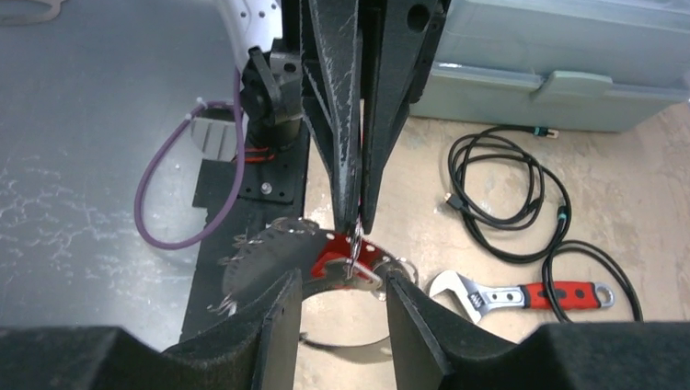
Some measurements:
Operator: Tell which is farther away: the point at column 56, row 83 or the point at column 253, row 67.
A: the point at column 56, row 83 B: the point at column 253, row 67
Robot: A
Operator: Need the camera-distance difference: the point at column 153, row 41 minus the point at column 129, row 223.
A: 301 millimeters B: 76 millimeters C: 191 millimeters D: 120 millimeters
Robot: D
Operator: Is the point at column 335, row 362 more in the foreground than the point at column 294, row 327?
A: Yes B: No
Robot: B
Operator: What is the Euclidean distance between the point at column 294, row 327 and the point at column 56, row 83?
A: 944 millimeters B: 555 millimeters
Robot: B
Operator: How far away does the point at column 114, row 227 sit from the point where this was shot?
A: 439 millimeters B: 305 millimeters
Robot: A
